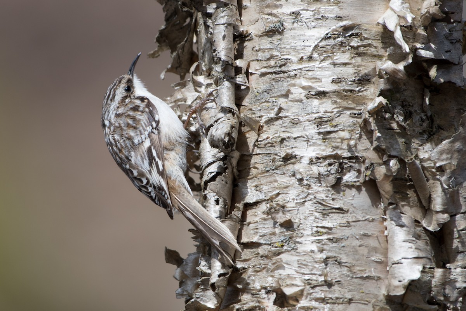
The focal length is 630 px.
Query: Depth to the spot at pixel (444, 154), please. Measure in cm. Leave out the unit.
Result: 22.6
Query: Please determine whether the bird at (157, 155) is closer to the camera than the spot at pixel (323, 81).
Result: No
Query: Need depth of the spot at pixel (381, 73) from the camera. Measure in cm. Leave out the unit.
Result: 23.9
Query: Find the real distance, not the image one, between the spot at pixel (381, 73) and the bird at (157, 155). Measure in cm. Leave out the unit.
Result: 13.6
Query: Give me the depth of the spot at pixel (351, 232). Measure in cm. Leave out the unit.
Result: 22.5
